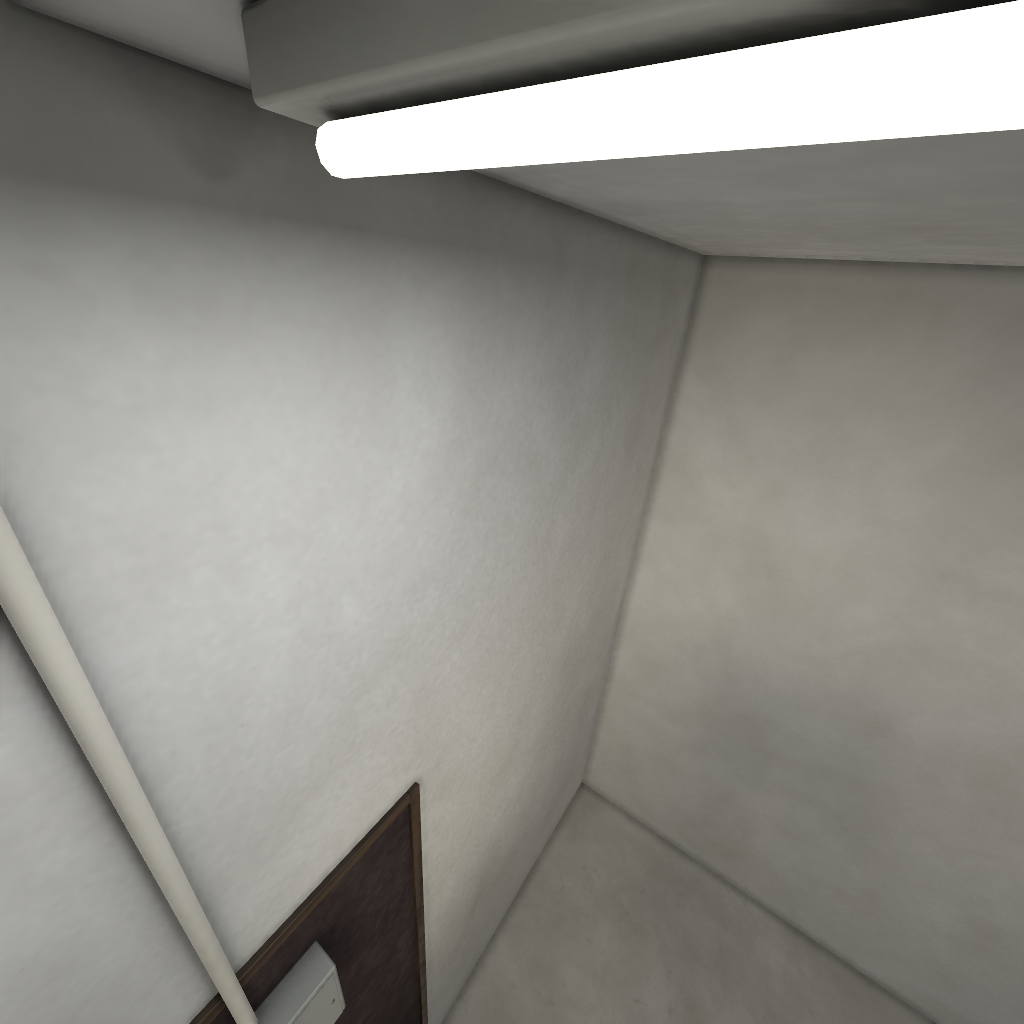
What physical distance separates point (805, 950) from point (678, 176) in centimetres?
291.1

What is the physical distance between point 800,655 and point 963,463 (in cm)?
77.8

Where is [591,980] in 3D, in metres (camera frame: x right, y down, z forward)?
(0.322, 1.896, 1.813)

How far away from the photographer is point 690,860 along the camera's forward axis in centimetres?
222.4

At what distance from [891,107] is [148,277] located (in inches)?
16.76

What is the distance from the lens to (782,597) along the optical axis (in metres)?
1.56

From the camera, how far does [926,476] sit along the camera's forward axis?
1.23 m

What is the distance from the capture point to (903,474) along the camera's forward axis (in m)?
1.26

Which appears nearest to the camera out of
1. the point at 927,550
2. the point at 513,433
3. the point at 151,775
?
the point at 151,775

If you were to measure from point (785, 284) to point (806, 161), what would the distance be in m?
1.05

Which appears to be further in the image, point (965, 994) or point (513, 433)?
point (965, 994)

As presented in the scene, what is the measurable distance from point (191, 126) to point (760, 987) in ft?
9.70

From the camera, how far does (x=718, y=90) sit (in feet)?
0.48

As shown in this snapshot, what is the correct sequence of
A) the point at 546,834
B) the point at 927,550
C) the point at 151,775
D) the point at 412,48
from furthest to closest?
the point at 546,834
the point at 927,550
the point at 151,775
the point at 412,48

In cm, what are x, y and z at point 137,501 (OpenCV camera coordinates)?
(-30.4, -0.9, 36.4)

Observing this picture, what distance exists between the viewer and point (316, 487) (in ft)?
1.63

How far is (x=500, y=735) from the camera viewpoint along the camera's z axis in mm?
1225

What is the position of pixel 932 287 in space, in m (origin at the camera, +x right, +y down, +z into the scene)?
(1.038, -0.554, 1.105)

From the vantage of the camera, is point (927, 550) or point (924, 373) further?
point (927, 550)

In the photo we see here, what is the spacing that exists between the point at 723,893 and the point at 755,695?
114.4 centimetres

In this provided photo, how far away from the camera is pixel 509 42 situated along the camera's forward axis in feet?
0.53

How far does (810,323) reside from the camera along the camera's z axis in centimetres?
126.5

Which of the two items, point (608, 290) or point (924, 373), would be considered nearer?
point (608, 290)
